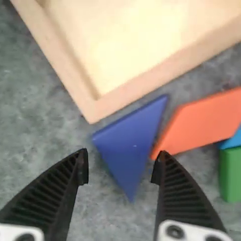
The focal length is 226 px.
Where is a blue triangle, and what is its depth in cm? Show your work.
Pixel: (133, 145)
Endpoints: (99, 130), (151, 148)
Size in the image = sqrt((151 - 99)**2 + (148 - 130)**2) = 55 px
True size ~ 3.2 cm
Depth = focal length * true size / size in the image = 226 * 3.2 / 55 = 13.1 cm
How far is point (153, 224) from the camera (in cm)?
15.4
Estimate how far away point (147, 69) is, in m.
0.12
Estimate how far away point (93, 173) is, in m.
0.14
